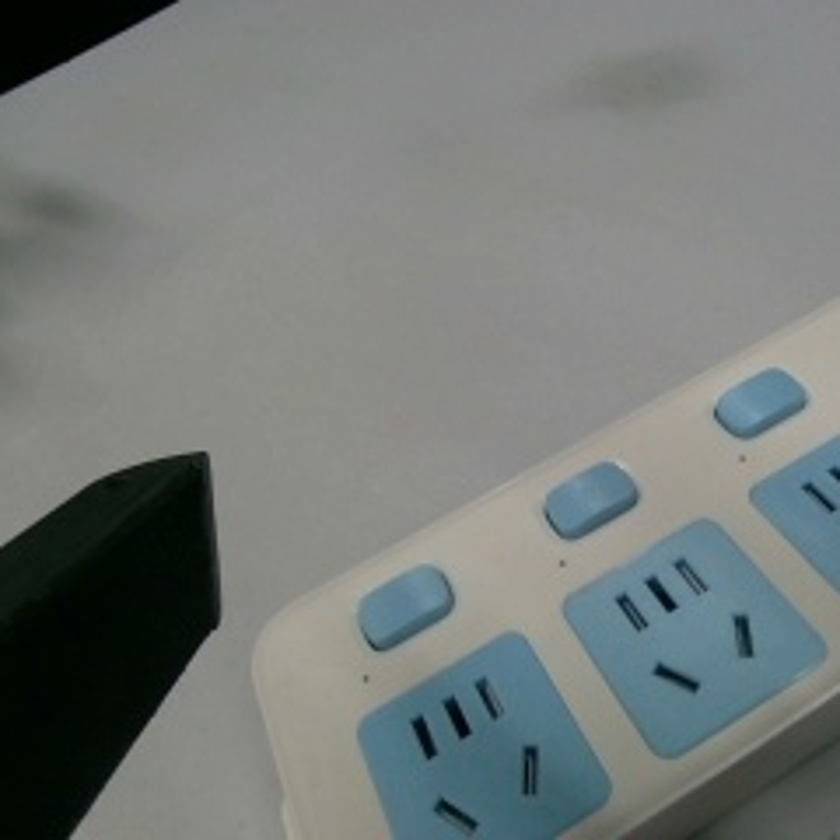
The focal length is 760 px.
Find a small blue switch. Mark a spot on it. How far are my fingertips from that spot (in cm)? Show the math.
Where the fingertips would meet: pixel (563, 464), depth ≈ 11.2 cm
Small blue switch: pixel (407, 603), depth ≈ 14.8 cm
Ahead = object depth - fingertip depth = 14.8 - 11.2 = 3.6 cm
Right of the fingertips ≈ -2.7 cm
Down from the fingertips ≈ 2.9 cm
Straight-line distance = √(ahead² + right² + down²) = √(3.6² + (-2.7)² + 2.9²) = 5.4 cm
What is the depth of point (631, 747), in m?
0.123
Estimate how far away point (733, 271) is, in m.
0.230
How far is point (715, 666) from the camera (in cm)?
12.7
